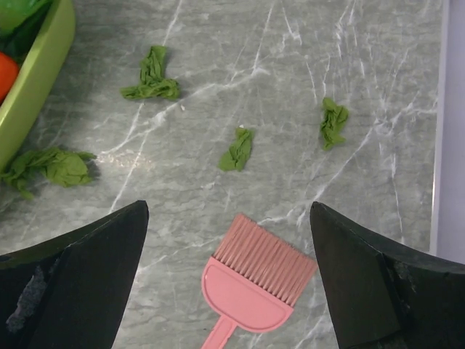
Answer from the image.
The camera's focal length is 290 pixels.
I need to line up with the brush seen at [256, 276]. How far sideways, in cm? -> 2.7 centimetres to the right
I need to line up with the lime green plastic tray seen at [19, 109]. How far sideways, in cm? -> 21.1 centimetres to the left
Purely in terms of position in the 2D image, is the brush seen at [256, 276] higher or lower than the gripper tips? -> lower
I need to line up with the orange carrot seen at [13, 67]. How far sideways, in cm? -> 20.2 centimetres to the left
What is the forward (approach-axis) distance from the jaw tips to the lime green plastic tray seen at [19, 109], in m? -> 0.144 metres
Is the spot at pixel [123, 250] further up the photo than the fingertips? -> no
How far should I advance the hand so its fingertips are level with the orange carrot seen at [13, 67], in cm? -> 15.7 centimetres
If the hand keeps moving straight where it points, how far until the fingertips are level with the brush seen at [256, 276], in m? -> 0.046 metres
